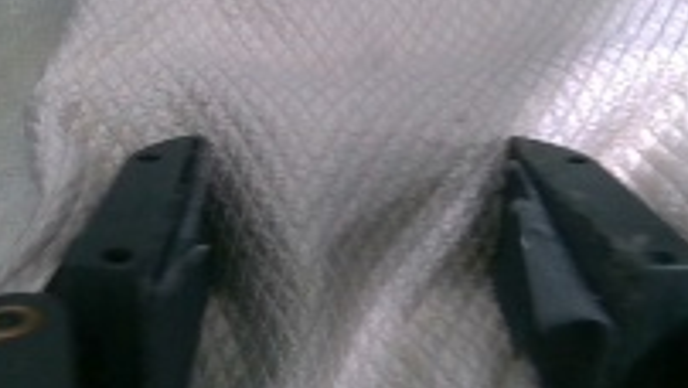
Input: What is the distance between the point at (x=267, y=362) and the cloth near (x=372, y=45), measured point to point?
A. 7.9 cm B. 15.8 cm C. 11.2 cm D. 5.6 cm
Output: D.
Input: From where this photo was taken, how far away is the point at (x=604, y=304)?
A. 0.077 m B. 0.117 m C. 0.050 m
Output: A.
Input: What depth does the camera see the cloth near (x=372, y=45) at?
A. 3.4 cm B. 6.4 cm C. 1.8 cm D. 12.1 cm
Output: D.
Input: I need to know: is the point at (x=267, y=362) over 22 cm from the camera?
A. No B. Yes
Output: A.
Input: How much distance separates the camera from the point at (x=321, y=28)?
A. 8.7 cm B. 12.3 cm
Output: B.
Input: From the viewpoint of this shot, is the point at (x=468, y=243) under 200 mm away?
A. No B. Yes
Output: B.
